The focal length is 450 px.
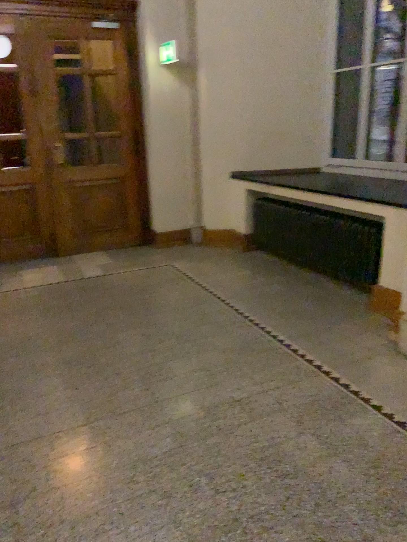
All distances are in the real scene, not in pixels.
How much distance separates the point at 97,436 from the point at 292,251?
10.4 ft

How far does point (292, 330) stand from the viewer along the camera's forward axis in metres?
3.38

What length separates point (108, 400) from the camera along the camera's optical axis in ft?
8.51

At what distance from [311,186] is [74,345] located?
2.84 m

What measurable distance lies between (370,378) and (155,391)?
129cm

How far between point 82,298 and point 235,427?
7.42 ft

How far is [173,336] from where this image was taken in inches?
132

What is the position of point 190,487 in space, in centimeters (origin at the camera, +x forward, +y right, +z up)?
(195, -5, -96)

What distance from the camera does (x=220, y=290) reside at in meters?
4.21

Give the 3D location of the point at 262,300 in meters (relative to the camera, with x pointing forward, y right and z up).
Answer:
(3.95, 0.53, -0.31)

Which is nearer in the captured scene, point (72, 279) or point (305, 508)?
point (305, 508)

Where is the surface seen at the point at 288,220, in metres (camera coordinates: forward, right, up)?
(4.85, 0.92, 0.48)

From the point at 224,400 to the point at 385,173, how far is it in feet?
11.5

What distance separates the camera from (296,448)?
2154 millimetres

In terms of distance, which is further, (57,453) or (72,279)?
(72,279)

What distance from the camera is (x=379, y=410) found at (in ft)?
7.90

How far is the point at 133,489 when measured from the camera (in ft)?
6.40

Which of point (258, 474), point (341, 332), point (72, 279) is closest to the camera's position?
point (258, 474)

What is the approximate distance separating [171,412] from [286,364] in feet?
2.79

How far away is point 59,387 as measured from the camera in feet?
8.95

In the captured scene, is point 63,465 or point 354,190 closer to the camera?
point 63,465

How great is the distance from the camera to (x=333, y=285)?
4.24 metres

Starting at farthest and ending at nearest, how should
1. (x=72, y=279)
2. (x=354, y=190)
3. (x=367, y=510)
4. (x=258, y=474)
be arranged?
(x=72, y=279) → (x=354, y=190) → (x=258, y=474) → (x=367, y=510)
